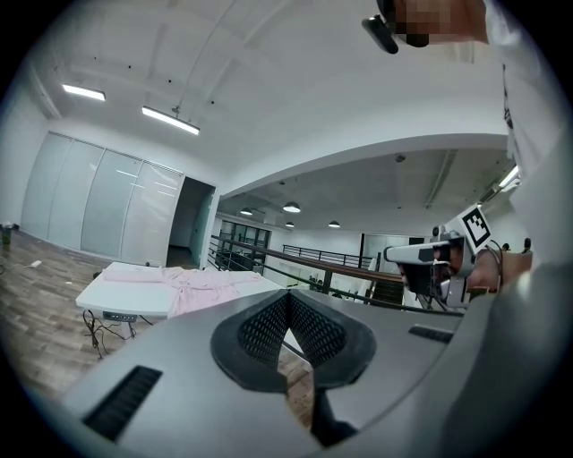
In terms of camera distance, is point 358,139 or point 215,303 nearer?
point 215,303

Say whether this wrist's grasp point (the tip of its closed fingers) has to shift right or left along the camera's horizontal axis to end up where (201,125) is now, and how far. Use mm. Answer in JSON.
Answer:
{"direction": "left", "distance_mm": 2076}

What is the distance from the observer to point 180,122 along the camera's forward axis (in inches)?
63.84

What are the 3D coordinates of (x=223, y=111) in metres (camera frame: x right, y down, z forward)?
(-1.381, -2.483, 2.273)

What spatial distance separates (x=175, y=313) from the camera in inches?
14.56

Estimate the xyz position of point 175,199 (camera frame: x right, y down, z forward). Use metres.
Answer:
(-2.670, -0.580, 2.661)

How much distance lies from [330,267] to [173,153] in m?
4.030

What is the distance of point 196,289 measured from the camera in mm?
618

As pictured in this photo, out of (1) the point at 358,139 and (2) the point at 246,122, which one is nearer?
(1) the point at 358,139

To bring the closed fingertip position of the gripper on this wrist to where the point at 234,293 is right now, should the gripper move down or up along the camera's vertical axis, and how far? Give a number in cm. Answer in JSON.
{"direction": "down", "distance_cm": 34.7}

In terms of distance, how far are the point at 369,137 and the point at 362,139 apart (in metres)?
0.074

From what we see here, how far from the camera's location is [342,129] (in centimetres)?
128.1

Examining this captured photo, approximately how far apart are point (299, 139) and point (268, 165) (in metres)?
0.677

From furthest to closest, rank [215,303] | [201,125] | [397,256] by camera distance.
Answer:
[201,125]
[215,303]
[397,256]

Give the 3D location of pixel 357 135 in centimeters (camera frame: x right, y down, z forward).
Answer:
(73.7, -91.7, 114.4)

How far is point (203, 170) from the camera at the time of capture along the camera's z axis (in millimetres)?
3079

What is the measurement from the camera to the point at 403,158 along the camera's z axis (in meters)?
1.756

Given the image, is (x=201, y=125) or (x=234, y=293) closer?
(x=234, y=293)

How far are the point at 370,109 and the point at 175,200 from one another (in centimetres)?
399.7

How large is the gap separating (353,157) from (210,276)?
174.9 cm

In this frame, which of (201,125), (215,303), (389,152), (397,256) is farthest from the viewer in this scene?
(201,125)

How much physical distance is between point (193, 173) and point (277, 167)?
8.114 feet

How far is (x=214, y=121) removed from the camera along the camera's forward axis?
2.477 m

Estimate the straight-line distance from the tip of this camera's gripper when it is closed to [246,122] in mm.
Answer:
3597

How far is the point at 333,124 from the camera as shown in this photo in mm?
1378

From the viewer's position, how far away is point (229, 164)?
3.530 metres

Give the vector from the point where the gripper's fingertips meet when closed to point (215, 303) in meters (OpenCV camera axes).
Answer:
(-0.350, 0.332, 0.438)
